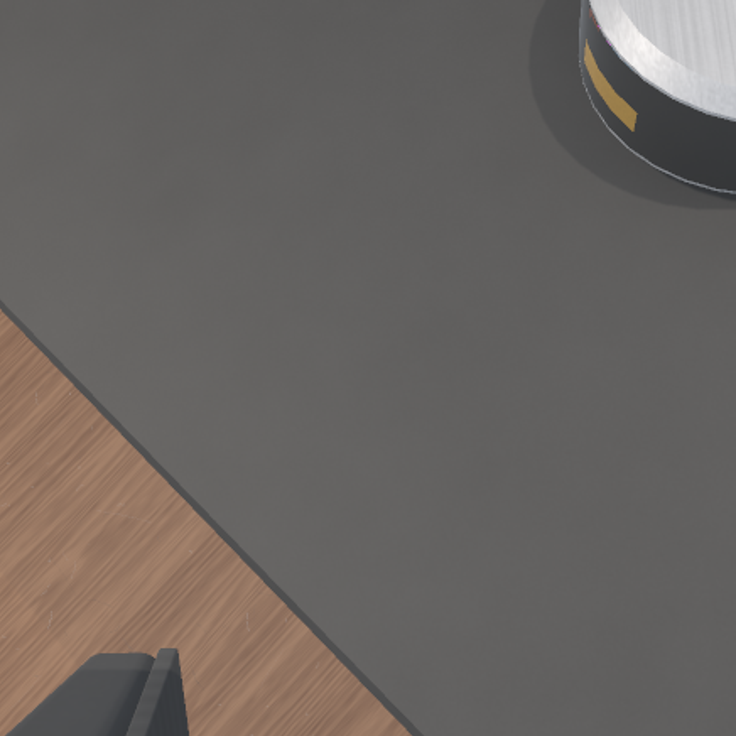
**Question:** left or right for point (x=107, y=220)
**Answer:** left

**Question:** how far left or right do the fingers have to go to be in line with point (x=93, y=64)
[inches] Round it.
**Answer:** 4 inches to the left

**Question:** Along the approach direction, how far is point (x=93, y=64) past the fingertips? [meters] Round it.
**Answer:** approximately 0.19 meters

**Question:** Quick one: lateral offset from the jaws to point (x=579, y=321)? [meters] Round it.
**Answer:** 0.03 meters to the right

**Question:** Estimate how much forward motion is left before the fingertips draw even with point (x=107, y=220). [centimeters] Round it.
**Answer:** approximately 16 centimeters

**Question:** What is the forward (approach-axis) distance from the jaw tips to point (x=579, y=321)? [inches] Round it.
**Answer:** approximately 5 inches

